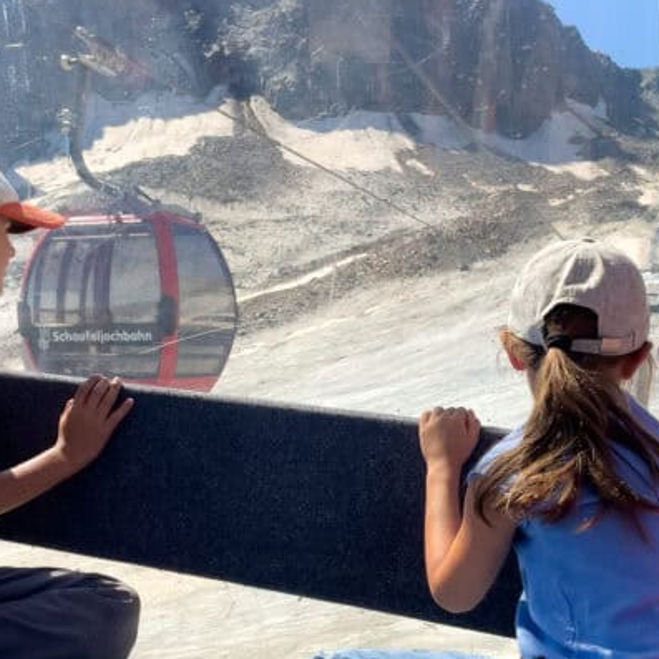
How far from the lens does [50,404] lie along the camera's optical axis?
2027mm

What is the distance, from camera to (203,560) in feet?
6.26

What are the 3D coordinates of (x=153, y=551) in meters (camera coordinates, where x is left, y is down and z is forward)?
(0.28, 0.35, 1.95)

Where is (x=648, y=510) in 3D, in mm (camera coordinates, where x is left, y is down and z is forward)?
(-320, 182, 1259)

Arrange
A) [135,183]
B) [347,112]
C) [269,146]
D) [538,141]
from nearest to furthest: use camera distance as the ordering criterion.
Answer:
[538,141], [347,112], [269,146], [135,183]

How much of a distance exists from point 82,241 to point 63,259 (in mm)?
284

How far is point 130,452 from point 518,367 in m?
0.75

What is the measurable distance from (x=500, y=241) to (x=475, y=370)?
1147 millimetres

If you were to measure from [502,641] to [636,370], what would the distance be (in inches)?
82.8

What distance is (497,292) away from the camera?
12.0 m

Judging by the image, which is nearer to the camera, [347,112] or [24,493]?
[24,493]

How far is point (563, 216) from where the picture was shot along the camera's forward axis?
876cm

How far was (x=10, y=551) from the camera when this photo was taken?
6.46 metres

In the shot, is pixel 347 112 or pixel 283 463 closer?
pixel 283 463

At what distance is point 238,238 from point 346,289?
5.47ft

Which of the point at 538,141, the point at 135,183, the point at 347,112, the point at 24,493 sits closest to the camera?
the point at 24,493

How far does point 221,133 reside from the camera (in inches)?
505

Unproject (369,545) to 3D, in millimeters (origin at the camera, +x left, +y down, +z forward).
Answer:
(-57, 307, 1778)

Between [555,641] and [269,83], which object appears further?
[269,83]

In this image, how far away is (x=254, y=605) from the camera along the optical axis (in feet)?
15.0

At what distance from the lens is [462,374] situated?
35.4 feet

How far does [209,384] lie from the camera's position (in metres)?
13.2

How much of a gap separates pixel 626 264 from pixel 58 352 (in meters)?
12.5
